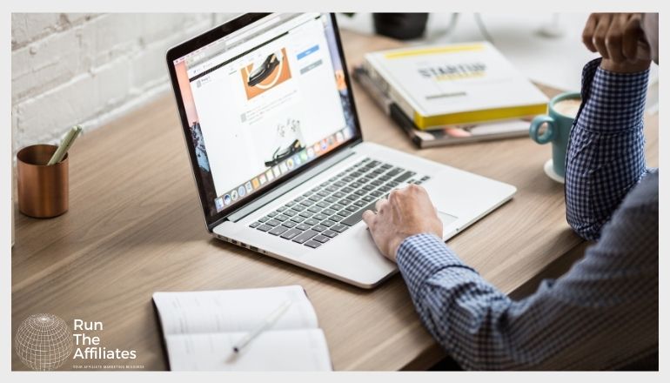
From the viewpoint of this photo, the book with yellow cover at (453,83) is two hundred eight centimetres away.
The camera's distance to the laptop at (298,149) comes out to one hundred eighty-five centimetres.
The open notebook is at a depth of one hundred fifty-seven centimetres.
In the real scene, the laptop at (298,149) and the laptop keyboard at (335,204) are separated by ten centimetres, point to point.
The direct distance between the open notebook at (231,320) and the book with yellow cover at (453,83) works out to sixty-seven centimetres.
